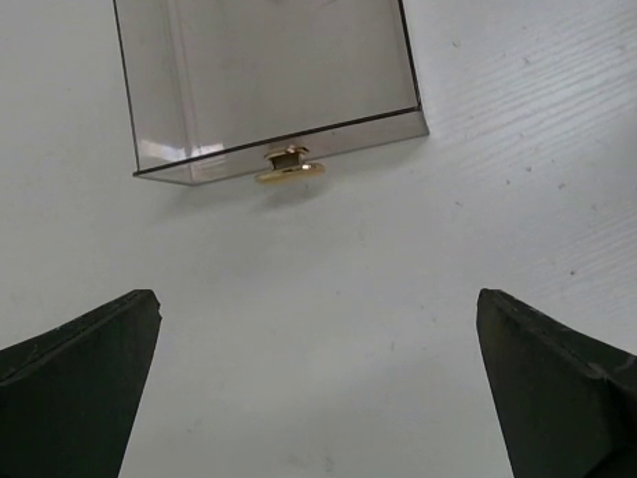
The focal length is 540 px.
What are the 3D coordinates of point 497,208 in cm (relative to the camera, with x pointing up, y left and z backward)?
(1.7, -10.3, -30.7)

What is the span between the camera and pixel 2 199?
400 mm

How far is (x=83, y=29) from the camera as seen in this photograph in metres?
0.381

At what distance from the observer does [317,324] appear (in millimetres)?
335

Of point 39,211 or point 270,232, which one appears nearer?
point 270,232

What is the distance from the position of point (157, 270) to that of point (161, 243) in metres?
0.019

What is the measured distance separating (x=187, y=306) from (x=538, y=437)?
286 mm

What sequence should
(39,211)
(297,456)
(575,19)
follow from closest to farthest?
(575,19) → (297,456) → (39,211)

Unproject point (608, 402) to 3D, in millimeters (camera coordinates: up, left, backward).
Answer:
(-24, -43, -77)

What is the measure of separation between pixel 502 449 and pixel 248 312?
17.4 centimetres

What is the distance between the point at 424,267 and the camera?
12.50 inches

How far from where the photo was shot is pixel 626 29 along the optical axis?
28.8cm

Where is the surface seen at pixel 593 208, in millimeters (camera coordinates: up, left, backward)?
(17, -153, -293)

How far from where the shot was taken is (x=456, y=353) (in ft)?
1.025

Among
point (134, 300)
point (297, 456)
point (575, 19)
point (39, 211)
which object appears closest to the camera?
point (134, 300)

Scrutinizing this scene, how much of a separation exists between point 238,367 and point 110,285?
108 mm

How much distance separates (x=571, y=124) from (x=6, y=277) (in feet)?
1.298

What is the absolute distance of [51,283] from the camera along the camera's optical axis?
0.388 metres

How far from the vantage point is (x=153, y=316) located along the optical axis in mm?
154

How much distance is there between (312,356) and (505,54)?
21.3 centimetres

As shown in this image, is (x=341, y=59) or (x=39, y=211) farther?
(x=39, y=211)

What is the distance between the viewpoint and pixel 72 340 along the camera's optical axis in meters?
0.106

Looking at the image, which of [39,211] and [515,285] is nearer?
[515,285]
